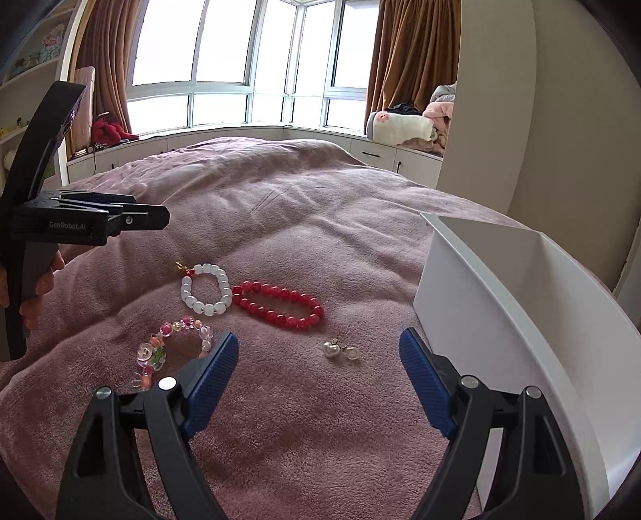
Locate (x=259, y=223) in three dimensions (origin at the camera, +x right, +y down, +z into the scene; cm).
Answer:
(-8.1, -5.7, 31.5)

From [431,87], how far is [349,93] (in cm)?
86.1

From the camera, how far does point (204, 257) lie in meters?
0.25

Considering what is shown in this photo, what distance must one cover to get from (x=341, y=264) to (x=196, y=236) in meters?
0.17

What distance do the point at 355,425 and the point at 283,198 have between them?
12.99 inches

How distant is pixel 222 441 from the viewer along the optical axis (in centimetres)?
11.2

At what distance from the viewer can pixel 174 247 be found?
244mm

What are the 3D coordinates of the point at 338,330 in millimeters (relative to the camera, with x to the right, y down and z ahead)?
(15, 53, 197)

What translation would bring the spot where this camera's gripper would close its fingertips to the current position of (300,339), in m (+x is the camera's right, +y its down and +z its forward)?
(-0.017, 0.020, 0.057)

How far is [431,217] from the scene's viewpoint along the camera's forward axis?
7.38 inches

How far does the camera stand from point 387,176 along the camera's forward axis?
636 millimetres

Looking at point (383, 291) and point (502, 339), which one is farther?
point (383, 291)

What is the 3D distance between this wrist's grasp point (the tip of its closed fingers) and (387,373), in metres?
0.07

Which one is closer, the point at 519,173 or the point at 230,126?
the point at 519,173

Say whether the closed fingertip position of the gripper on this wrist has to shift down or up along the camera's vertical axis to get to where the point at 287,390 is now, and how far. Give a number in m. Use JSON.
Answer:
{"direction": "down", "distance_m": 0.046}

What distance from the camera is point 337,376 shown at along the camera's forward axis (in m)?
0.16

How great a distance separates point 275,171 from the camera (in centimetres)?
49.7

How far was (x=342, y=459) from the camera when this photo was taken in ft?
0.36

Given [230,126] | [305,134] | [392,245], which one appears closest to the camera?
[392,245]

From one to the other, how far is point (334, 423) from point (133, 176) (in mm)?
800

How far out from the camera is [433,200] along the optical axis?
0.51 meters

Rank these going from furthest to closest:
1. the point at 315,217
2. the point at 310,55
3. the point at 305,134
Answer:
the point at 310,55, the point at 305,134, the point at 315,217

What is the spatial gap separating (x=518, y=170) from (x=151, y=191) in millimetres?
1257

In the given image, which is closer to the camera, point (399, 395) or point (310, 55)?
point (399, 395)

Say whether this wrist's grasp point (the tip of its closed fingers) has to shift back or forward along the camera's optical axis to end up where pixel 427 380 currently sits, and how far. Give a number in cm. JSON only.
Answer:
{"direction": "back", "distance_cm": 4.7}

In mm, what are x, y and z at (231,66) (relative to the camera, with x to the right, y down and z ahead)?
(-879, -1978, 1711)

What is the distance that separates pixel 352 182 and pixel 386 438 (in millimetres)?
478
